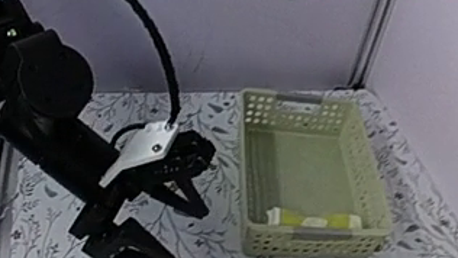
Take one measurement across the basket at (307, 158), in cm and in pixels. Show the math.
Actual size ≈ 21.8 cm
Opposite edges: (241, 173), (379, 173)
Apparent size = 379 - 241 = 138 px
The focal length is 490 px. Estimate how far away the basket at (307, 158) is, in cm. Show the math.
Depth = focal length * actual size / apparent size = 490 * 21.8 / 138 = 77.4 cm
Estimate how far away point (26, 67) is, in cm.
32.1
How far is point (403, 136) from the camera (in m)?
0.94
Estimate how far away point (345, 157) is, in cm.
84.5
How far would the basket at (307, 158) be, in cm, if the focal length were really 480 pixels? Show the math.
Depth = focal length * actual size / apparent size = 480 * 21.8 / 138 = 75.8 cm
